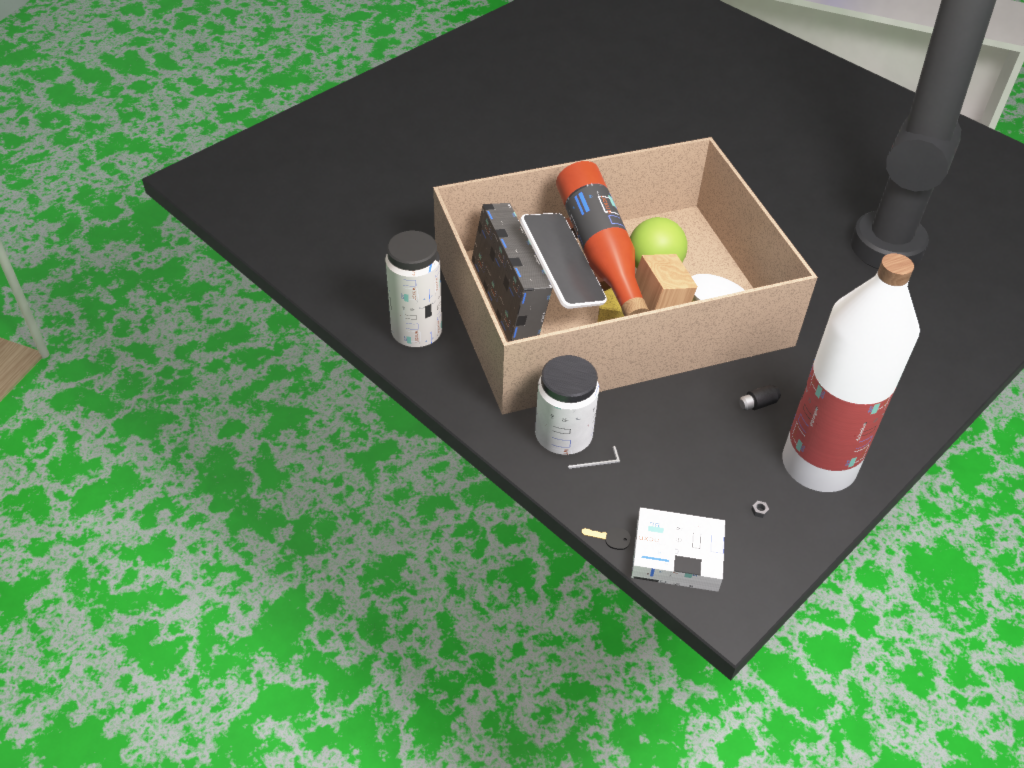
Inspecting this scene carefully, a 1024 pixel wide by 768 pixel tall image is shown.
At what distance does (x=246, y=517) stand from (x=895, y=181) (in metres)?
1.459

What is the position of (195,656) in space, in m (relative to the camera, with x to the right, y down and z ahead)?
(-0.600, 0.517, 2.025)

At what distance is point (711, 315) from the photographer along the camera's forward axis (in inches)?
50.60

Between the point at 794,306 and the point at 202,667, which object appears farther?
the point at 202,667

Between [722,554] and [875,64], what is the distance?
1576mm

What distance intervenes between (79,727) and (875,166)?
167.1cm

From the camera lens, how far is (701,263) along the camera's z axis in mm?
1485

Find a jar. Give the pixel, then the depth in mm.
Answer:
(566, 404), 1188 mm

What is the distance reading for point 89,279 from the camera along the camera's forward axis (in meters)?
2.709

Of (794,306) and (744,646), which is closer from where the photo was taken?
(744,646)

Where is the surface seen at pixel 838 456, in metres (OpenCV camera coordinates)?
(0.361, 0.080, 1.181)

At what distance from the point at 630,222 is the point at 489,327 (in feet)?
1.255

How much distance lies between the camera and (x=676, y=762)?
1913 millimetres

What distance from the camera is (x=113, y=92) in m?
3.266

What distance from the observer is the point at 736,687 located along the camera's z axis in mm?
2013

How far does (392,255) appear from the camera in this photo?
1.264 meters

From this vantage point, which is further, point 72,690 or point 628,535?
point 72,690

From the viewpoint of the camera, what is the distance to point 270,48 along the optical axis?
3.455 metres

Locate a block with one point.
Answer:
[664,281]
